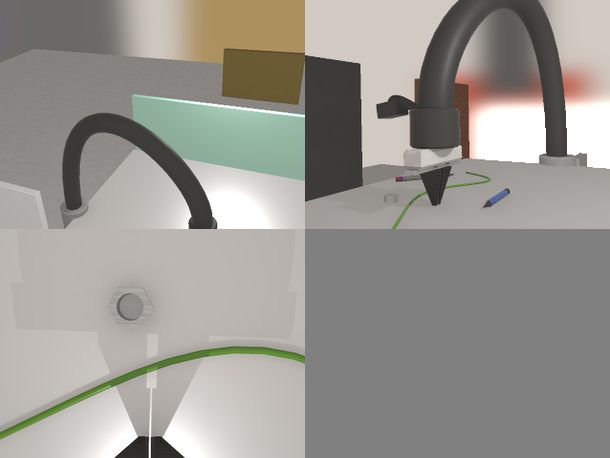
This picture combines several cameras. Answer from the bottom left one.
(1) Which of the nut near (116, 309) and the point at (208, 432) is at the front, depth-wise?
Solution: Looks like the nut near (116, 309).
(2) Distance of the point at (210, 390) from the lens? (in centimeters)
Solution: I'd say 13.2 cm.
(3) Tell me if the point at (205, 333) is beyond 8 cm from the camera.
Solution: yes
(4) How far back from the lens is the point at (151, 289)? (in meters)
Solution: 0.123 m.
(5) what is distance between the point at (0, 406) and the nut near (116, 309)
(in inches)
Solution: About 3.5 in apart.
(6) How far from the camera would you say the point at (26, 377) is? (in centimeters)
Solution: Somewhere near 13.2 cm.
